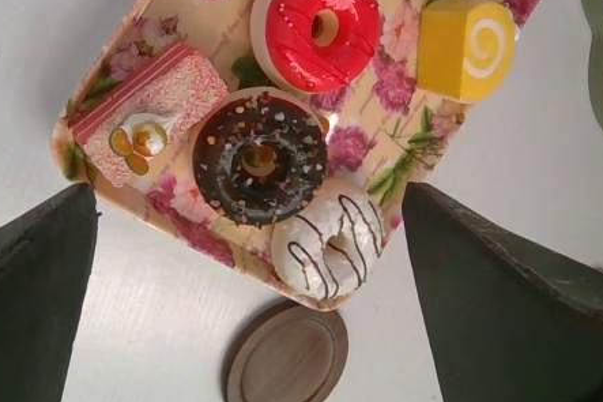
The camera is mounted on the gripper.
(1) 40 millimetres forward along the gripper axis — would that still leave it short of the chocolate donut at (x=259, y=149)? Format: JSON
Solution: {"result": true}
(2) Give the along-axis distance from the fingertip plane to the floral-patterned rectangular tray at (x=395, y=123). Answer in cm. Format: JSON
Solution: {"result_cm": 14.8}
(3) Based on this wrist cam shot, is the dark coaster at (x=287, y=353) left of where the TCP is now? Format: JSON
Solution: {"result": false}
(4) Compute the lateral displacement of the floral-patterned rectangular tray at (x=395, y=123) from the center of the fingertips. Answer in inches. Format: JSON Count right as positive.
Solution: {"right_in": 3.4}
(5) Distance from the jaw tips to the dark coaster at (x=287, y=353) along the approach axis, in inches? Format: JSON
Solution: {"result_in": 1.6}
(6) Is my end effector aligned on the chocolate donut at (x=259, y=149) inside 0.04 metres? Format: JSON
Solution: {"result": false}
